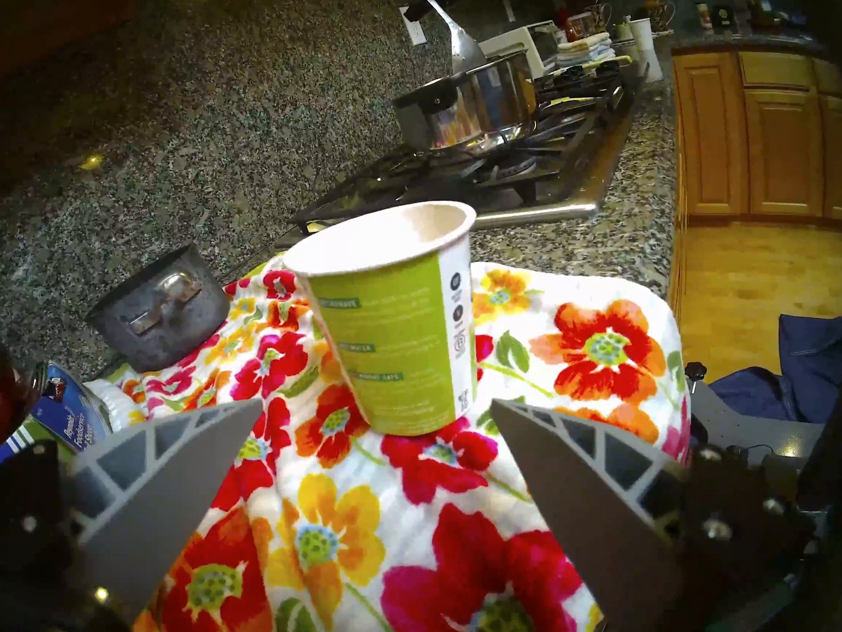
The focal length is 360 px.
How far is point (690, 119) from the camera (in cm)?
122.2
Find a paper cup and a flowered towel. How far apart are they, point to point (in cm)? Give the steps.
Paper cup: at (387, 274), depth ≈ 12.6 cm
Flowered towel: at (347, 545), depth ≈ 14.5 cm
Gap across the image ≈ 11.5 cm
Depth gap = 14.5 - 12.6 = 1.9 cm
Straight-line distance = sqrt(gap across the image^2 + depth gap^2) = sqrt(11.5^2 + 1.9^2) = 11.7 cm
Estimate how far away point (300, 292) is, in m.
0.39
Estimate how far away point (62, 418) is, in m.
0.21
